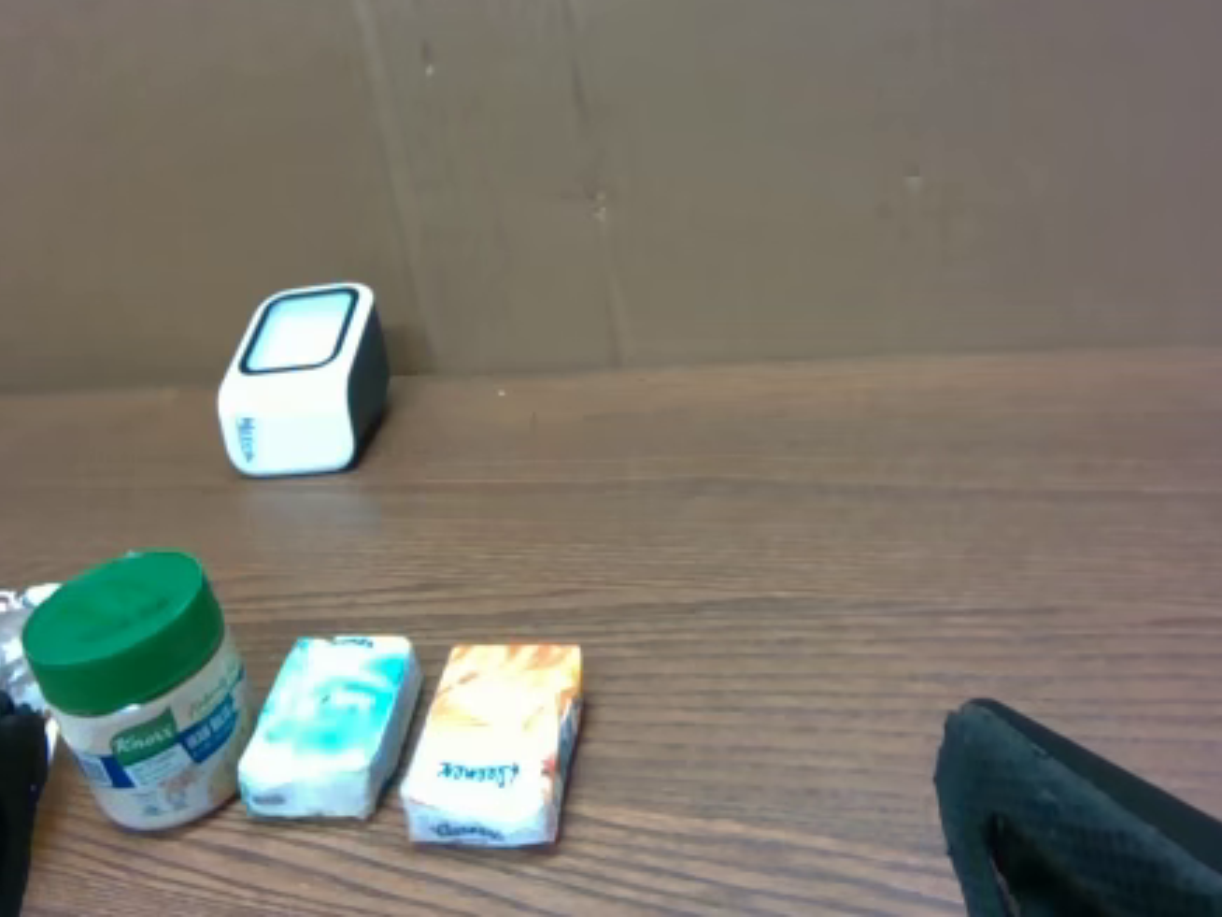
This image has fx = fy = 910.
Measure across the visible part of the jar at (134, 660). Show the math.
Real size: about 10.0 cm
Endpoints: (93, 569), (203, 811)
Apparent size = sqrt((203 - 93)^2 + (811 - 569)^2) = 266 px
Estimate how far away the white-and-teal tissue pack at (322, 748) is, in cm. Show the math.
Real size: about 7.2 cm
Endpoints: (301, 817), (357, 638)
Apparent size = sqrt((357 - 301)^2 + (817 - 638)^2) = 188 px
Depth = focal length * real size / apparent size = 910 * 7.2 / 188 = 34.9 cm
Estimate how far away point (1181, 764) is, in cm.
28.7
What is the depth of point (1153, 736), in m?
0.299
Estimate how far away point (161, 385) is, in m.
0.810
